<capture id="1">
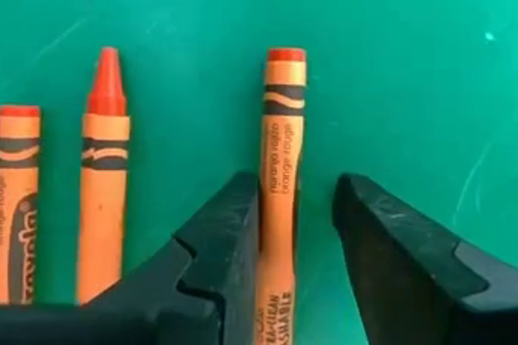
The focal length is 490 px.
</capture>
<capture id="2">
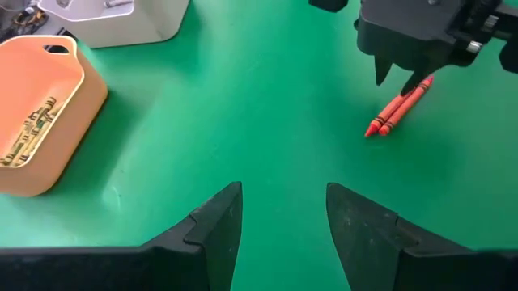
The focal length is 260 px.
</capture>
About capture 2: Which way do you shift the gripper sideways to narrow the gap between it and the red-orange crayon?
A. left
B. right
B
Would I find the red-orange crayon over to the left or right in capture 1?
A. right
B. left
B
